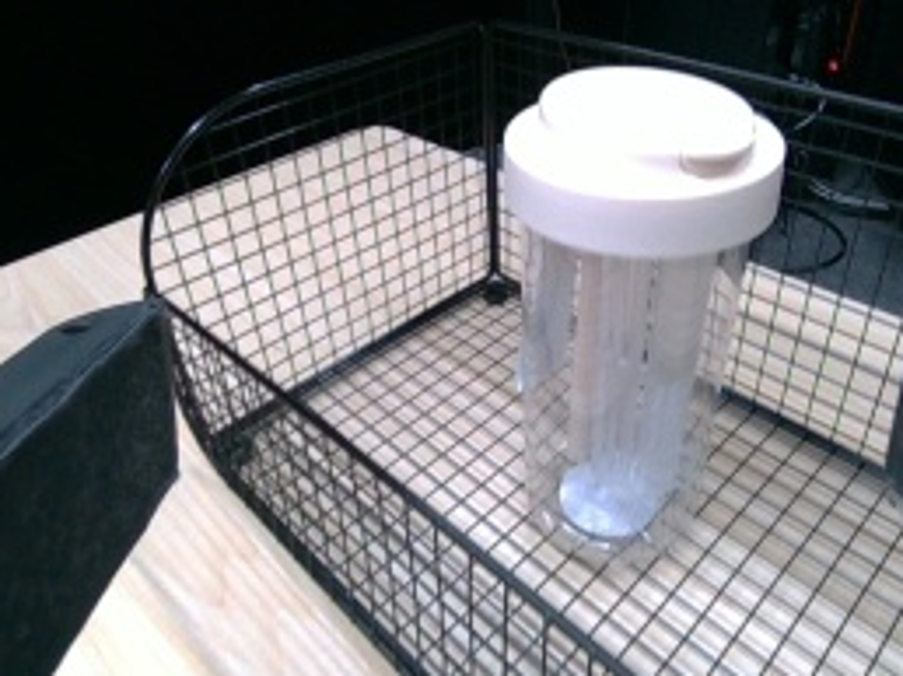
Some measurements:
gripper opening for the white lid	3.1 inches.
range to the white lid	8.1 inches.
